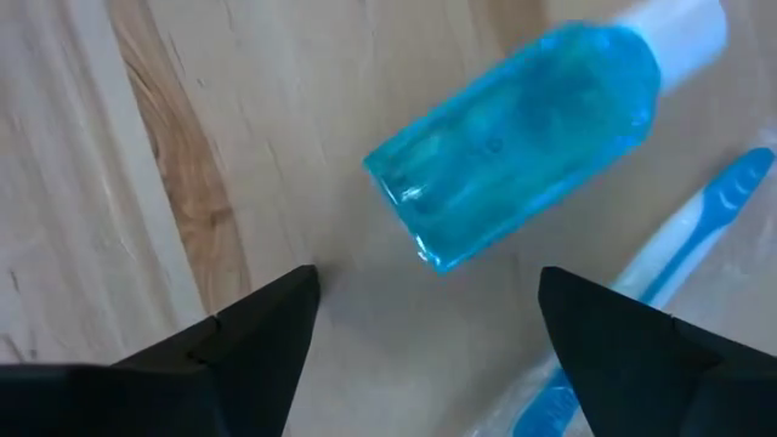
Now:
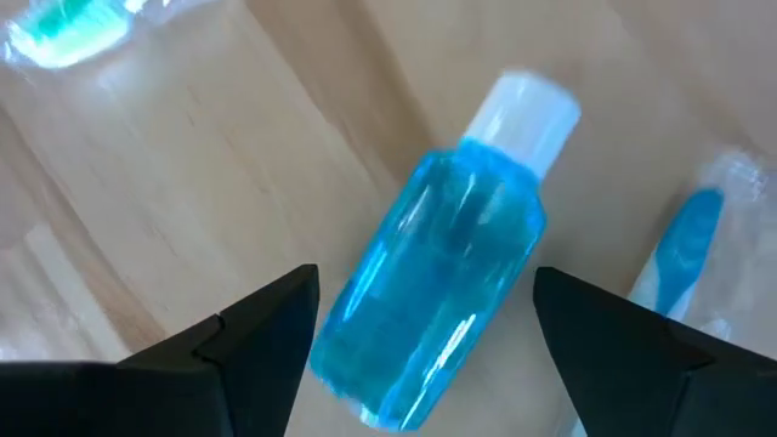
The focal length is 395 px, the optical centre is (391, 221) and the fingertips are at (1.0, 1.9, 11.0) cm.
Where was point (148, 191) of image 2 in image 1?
out of view
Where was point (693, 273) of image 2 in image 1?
[732, 214]
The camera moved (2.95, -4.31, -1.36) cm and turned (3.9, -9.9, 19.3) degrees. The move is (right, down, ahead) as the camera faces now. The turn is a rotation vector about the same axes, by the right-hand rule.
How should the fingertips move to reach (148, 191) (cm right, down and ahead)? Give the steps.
Match in image 1: out of view, so can't triangulate
Depth ≈ 12.2 cm
Right of the camera = (x - centre x) * depth / focal length = (148 - 391) * 12.2 / 395 = -7.5 cm
Down from the camera = (y - centre y) * depth / focal length = (191 - 221) * 12.2 / 395 = -0.9 cm
From the fingertips = (right, down, depth) - fingertips = (-7.5, -0.9, 12.2) - (1.0, 1.9, 11.0) = (-8.5, -2.8, 1.2) cm
Between the fingers? no
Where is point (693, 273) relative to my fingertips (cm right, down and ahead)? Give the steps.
Match in image 1: (732, 214)
Lens distortion: small
With the camera's turn undone = (732, 214) rotated by (-3.9, 9.9, -19.3) degrees = (845, 96)
Shift in y = 96 - 273 = -177 px
Pixels from centre = 96 - 221 = -125 px
Depth = (focal length * move down - pixels from centre * move ahead) / shift = (395 * (-4.31) - (-125) * (-1.36)) / (-177) = (-1702.45 - 170) / (-177) = -1872.45 / (-177) = 10.6 cm
Right of the camera ≈ 8.3 cm
Down from the camera ≈ 1.4 cm
From the fingertips = (right, down, depth) - fingertips = (8.3, 1.4, 10.6) - (1.0, 1.9, 11.0) = (7.3, -0.5, -0.4) cm
Between the fingers? no
